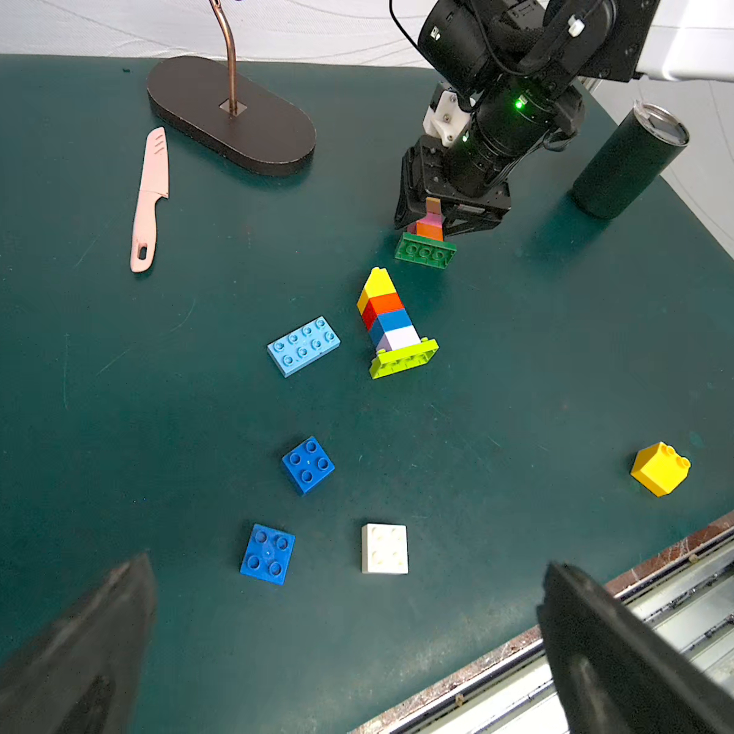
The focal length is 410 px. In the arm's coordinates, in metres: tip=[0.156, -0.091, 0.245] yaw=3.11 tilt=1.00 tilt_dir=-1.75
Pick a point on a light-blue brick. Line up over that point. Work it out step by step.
Light-blue brick: pixel (303, 345)
Where the gripper would land: (277, 599)
Offset right in the picture: about 0.008 m
Offset up in the picture: about 0.196 m
Picture right, in the arm's axes = (cos(yaw), sin(yaw)) = (cos(3.11), sin(3.11)) = (-1.000, 0.032)
Picture up, in the arm's axes = (-sin(yaw), cos(yaw)) = (-0.032, -1.000)
Move = offset right * picture right + offset up * picture up = 0.008 * (-1.000, 0.032) + 0.196 * (-0.032, -1.000) = (-0.014, -0.196) m
Goal = tip + move = (0.156, -0.091) + (-0.014, -0.196) = (0.142, -0.287) m
Distance to move = sqrt((-0.014)^2 + (-0.196)^2) = 0.196 m
Lined up before moving (within 0.02 m)? 0.196 >= 0.02, so no
